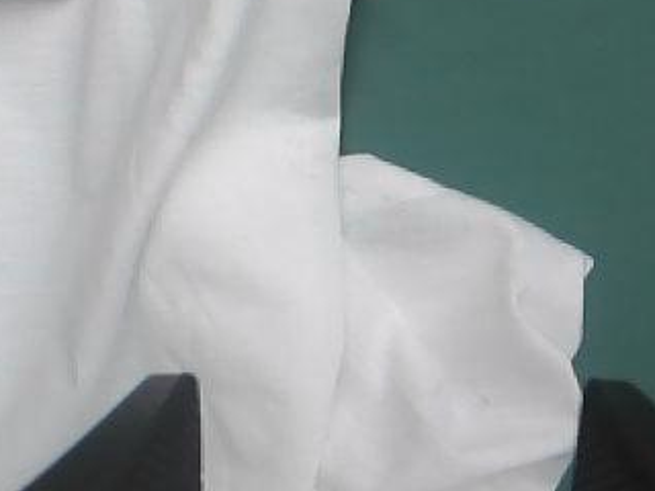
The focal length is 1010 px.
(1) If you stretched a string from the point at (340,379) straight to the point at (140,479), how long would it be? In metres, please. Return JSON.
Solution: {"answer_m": 0.23}
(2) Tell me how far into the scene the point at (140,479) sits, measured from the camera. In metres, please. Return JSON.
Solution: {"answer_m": 0.10}
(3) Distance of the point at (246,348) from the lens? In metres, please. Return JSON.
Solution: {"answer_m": 0.33}
